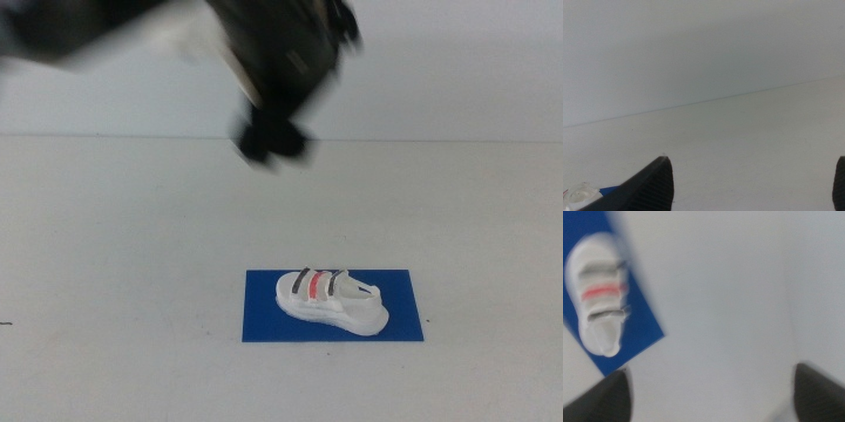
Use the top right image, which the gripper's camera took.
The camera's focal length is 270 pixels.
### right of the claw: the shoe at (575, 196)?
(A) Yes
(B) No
(B)

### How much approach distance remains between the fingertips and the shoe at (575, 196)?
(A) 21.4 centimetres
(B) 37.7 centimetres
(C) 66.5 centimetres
(A)

